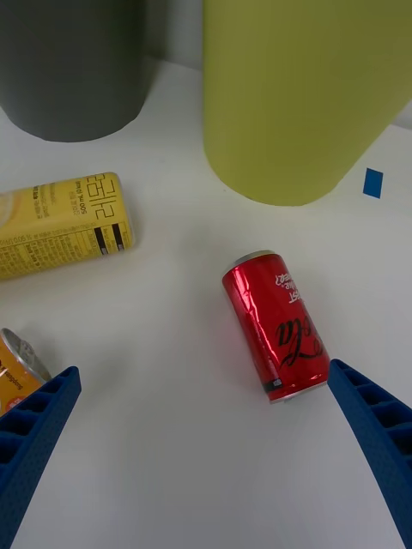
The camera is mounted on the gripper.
The estimated length of the red can is 10.2 cm.
To grasp the red can, the gripper must open about 4.9 cm.
